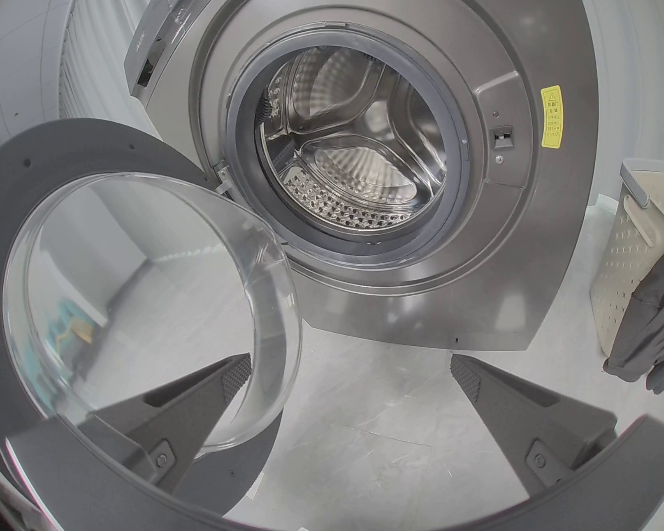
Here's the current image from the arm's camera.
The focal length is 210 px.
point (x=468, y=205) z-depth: 198 mm
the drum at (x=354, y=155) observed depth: 502 mm
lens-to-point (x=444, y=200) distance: 209 mm
